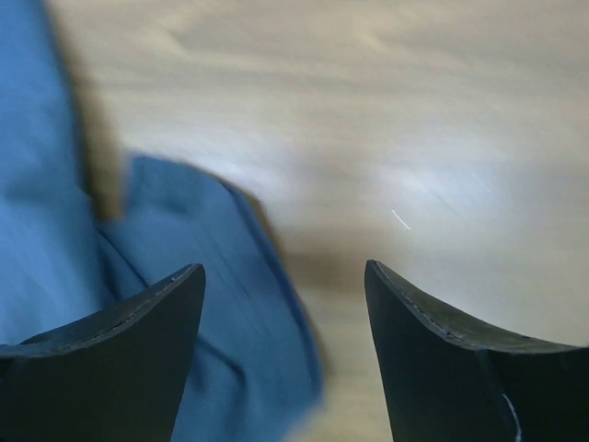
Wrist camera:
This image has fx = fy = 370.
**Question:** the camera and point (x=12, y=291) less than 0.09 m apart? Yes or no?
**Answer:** No.

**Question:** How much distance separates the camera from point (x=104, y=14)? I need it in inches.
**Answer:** Roughly 7.9 in from the viewpoint.

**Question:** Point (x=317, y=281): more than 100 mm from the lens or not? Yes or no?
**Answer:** Yes.

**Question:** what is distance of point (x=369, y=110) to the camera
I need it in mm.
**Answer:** 187 mm or so.

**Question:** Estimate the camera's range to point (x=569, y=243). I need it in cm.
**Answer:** I'd say 18.0 cm.

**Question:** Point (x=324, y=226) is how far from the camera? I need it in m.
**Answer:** It's 0.195 m away.

